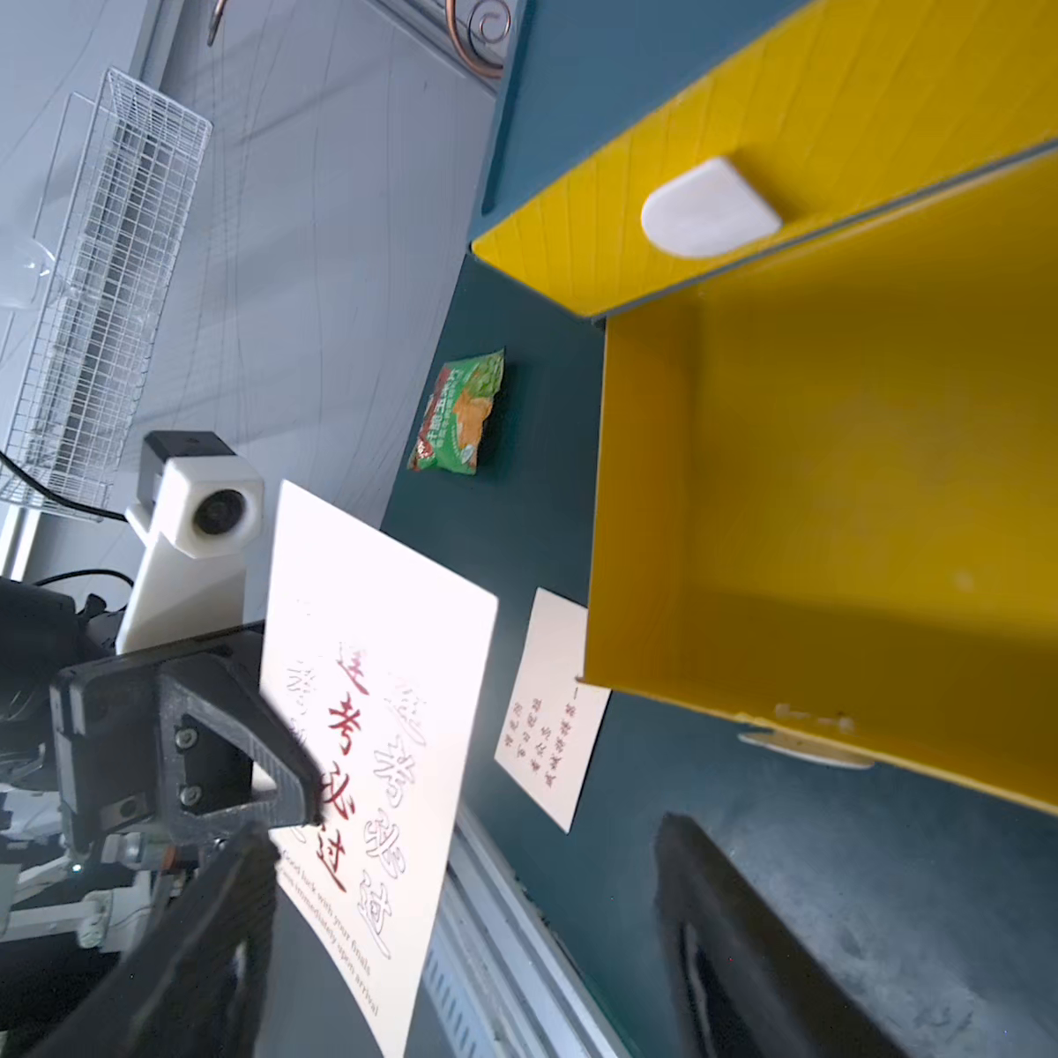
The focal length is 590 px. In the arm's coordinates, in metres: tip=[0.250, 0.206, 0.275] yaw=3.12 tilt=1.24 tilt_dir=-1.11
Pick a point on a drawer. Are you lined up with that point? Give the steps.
Drawer: at (905, 563)
Spot straight below the gripper: (1011, 881)
Gap right in the image ~ 0.019 m (as if seen from straight overhead; perspective puts the point's pixel left of the landing spot)
Gap up in the image ~ 0.106 m
Image right, in the arm's axes = (cos(yaw), sin(yaw)) = (cos(3.12), sin(3.12)) = (-1.000, 0.022)
Image up, in the arm's axes = (-sin(yaw), cos(yaw)) = (-0.022, -1.000)
Move = gap right * image right + gap up * image up = 0.019 * (-1.000, 0.022) + 0.106 * (-0.022, -1.000) = (-0.021, -0.106) m
Goal = tip + move = (0.250, 0.206) + (-0.021, -0.106) = (0.229, 0.100) m
Distance to move = sqrt((-0.021)**2 + (-0.106)**2) = 0.108 m
Lined up (within 0.02 m)? 0.108 >= 0.02, so no
